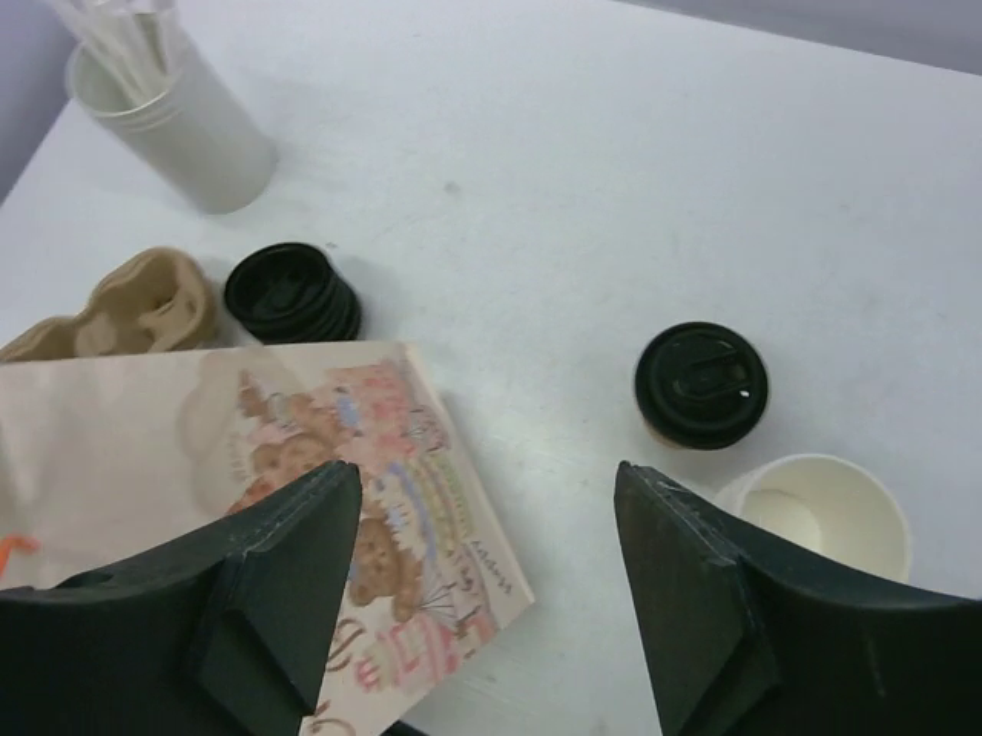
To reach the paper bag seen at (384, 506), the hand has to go left.
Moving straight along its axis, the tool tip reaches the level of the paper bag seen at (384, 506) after 3 inches.
